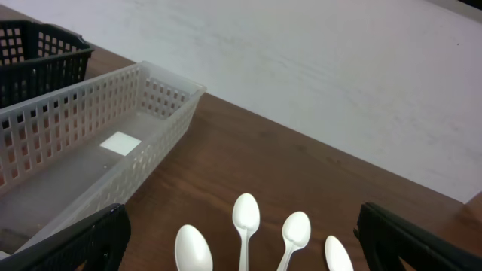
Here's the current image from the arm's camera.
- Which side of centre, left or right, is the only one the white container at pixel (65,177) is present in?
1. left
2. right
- 1.
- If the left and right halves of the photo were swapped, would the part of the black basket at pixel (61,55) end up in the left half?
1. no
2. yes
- 1.
